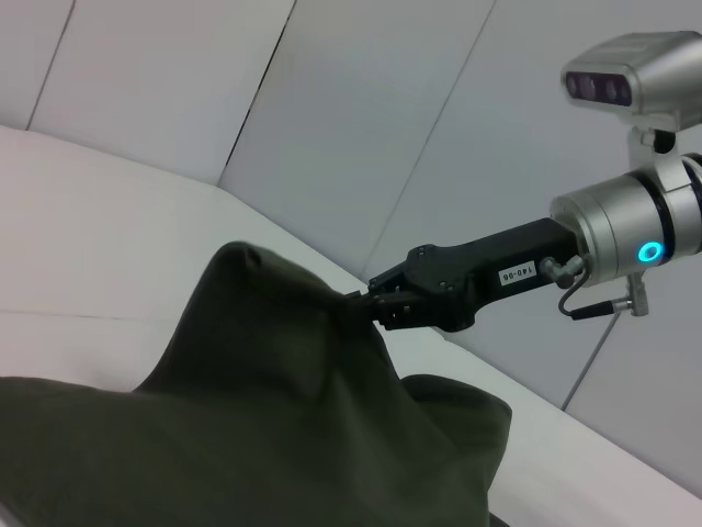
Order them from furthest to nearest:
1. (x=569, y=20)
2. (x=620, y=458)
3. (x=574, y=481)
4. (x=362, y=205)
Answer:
(x=362, y=205) → (x=569, y=20) → (x=620, y=458) → (x=574, y=481)

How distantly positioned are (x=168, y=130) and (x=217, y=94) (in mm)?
108

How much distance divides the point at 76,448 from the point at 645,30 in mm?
852

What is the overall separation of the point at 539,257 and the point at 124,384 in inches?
10.78

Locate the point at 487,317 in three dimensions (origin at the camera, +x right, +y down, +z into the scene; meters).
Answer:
(0.206, 0.072, 0.958)

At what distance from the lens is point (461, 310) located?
0.427 m

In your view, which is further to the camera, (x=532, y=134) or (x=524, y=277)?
(x=532, y=134)

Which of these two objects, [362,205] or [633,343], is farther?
[362,205]

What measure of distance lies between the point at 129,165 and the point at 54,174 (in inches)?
9.88

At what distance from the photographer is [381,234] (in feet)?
3.511

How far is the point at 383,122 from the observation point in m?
1.081

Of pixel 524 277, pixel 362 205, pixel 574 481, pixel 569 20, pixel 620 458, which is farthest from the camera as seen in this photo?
pixel 362 205

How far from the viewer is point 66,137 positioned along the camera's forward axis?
1.014m

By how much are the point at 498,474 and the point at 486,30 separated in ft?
2.230

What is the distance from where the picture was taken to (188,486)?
32.9 centimetres

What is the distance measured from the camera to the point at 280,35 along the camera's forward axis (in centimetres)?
119.7

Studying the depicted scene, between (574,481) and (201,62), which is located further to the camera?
(201,62)

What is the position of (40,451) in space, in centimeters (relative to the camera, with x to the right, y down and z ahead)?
(-13.9, 8.4, 30.8)

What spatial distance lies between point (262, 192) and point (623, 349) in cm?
66.0

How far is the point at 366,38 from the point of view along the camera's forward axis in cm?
110.3

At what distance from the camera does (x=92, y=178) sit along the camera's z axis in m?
0.897

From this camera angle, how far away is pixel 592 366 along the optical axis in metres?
0.873

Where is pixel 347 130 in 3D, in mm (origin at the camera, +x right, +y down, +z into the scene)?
(6, -231, 1118)
